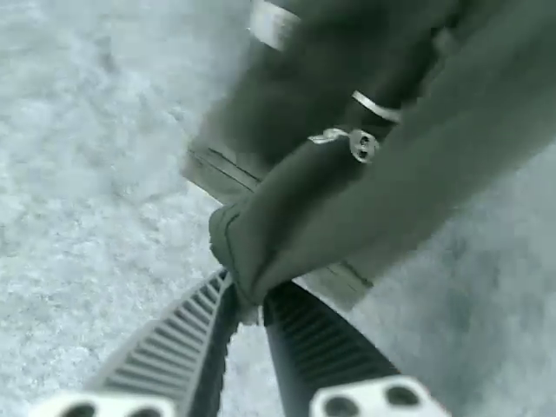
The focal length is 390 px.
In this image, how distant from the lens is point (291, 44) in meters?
0.17

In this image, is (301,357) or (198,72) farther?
(198,72)

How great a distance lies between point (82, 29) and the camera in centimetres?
18.3

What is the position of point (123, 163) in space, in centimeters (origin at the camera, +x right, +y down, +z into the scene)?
(-7.7, -2.3, 19.9)

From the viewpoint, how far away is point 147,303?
22.0 cm

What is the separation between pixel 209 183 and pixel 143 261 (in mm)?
59

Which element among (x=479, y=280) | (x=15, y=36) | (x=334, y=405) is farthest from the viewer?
(x=479, y=280)

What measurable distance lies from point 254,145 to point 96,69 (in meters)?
0.08

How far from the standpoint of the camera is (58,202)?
0.21 meters

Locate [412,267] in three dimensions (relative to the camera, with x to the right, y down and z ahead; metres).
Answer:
(0.073, 0.031, 0.211)

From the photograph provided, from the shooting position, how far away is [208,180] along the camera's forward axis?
19.7 cm

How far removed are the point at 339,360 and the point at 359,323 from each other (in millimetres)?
141

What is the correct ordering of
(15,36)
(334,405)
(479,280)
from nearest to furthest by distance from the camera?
(334,405)
(15,36)
(479,280)

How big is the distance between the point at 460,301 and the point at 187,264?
0.15 meters

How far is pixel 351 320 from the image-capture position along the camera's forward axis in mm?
220

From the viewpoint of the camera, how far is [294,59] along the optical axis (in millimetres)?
168

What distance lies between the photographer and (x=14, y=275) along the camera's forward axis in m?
0.22

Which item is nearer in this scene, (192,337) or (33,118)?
(192,337)

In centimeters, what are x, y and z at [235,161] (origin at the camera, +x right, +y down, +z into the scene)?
(-1.9, -2.3, 18.6)

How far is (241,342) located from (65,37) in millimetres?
180

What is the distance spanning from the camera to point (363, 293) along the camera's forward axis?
8.42 inches

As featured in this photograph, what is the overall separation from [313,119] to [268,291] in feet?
0.28
